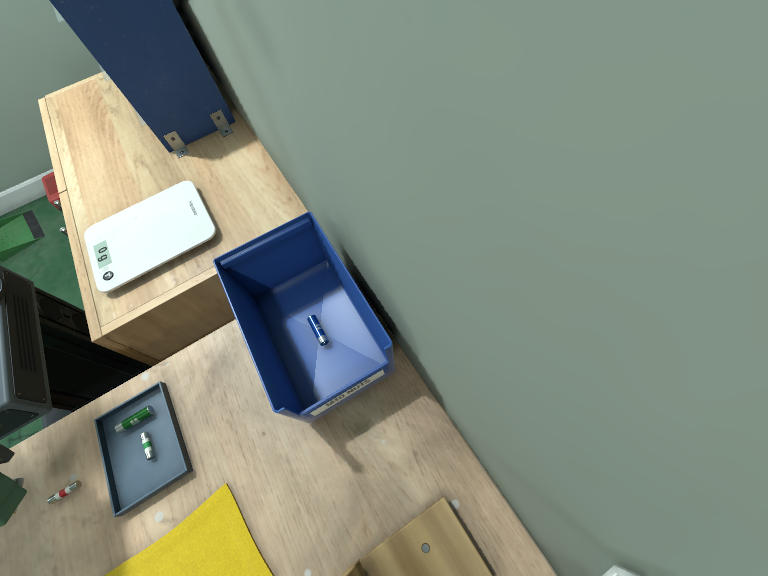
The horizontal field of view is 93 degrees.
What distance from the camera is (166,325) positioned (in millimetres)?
661

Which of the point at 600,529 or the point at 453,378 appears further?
the point at 453,378

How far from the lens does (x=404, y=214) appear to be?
0.22m

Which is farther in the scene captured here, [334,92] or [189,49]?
[189,49]

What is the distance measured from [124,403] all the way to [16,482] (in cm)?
12.9

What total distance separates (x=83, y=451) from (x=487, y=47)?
0.68 m

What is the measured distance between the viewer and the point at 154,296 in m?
0.62

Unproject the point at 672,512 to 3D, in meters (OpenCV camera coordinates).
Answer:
(0.109, 0.085, 0.137)

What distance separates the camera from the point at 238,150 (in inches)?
30.48

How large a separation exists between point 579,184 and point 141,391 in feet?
2.11

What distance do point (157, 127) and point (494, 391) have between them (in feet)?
2.73

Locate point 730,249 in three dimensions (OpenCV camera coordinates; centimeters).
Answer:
(6.7, -0.7, 7.0)

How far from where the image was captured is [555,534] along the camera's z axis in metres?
0.32

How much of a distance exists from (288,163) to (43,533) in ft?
1.98

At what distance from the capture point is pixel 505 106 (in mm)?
102

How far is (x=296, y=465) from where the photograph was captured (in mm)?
478

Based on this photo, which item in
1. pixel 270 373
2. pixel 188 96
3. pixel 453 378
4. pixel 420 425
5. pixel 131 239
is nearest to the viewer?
pixel 453 378

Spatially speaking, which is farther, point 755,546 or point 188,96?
point 188,96

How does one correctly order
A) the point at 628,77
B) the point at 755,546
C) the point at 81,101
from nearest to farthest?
the point at 628,77 < the point at 755,546 < the point at 81,101

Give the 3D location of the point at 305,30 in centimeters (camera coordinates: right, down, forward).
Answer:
(-4.5, -14.7, 20.6)

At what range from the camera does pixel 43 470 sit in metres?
0.51

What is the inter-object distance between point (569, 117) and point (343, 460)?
1.582 feet

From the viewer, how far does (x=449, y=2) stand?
0.10 metres
